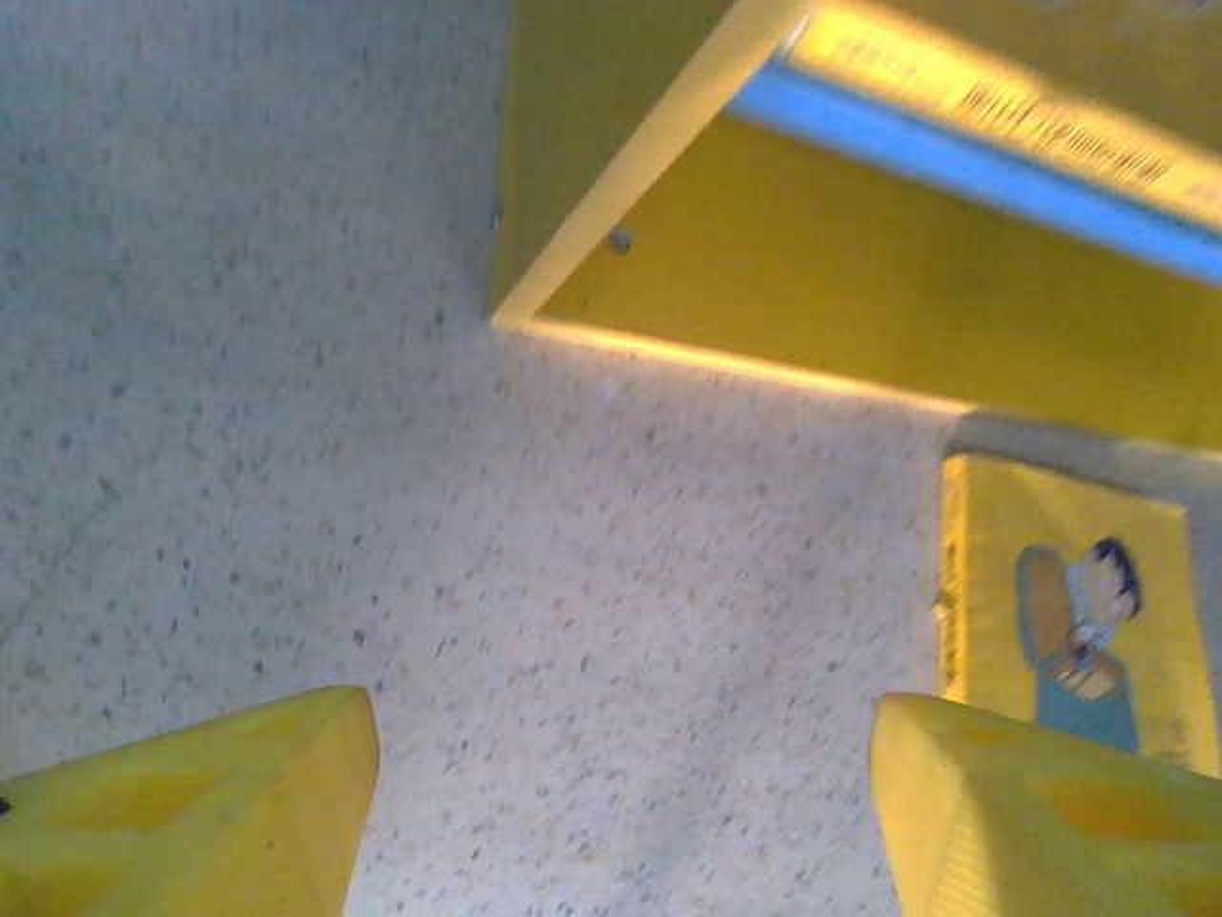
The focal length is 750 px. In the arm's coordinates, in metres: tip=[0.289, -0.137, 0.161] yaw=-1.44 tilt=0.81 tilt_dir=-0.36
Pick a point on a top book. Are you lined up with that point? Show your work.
Top book: at (1096, 90)
Going straight down, the gripper lands at: (404, 667)
Offset right in the image ≈ 0.096 m
Offset up in the image ≈ 0.115 m
Image right, in the arm's axes = (cos(yaw), sin(yaw)) = (cos(-1.44), sin(-1.44)) = (0.130, -0.991)
Image up, in the arm's axes = (-sin(yaw), cos(yaw)) = (0.991, 0.130)
Move = offset right × image right + offset up × image up = 0.096 × (0.130, -0.991) + 0.115 × (0.991, 0.130) = (0.126, -0.080) m
Goal = tip + move = (0.289, -0.137) + (0.126, -0.080) = (0.415, -0.217) m
Length of the move = √(0.126² + (-0.080)²) = 0.149 m
Lined up (within 0.02 m)? 0.149 ≥ 0.02, so no
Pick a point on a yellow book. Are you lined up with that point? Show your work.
Yellow book: at (1066, 610)
Going straight down, the gripper lands at: (404, 667)
Offset right in the image ≈ 0.281 m
Offset up in the image ≈ 0.021 m
Image right, in the arm's axes = (cos(yaw), sin(yaw)) = (cos(-1.44), sin(-1.44)) = (0.130, -0.991)
Image up, in the arm's axes = (-sin(yaw), cos(yaw)) = (0.991, 0.130)
Move = offset right × image right + offset up × image up = 0.281 × (0.130, -0.991) + 0.021 × (0.991, 0.130) = (0.057, -0.276) m
Goal = tip + move = (0.289, -0.137) + (0.057, -0.276) = (0.346, -0.413) m
Length of the move = √(0.057² + (-0.276)²) = 0.282 m
Lined up (within 0.02 m)? 0.282 ≥ 0.02, so no
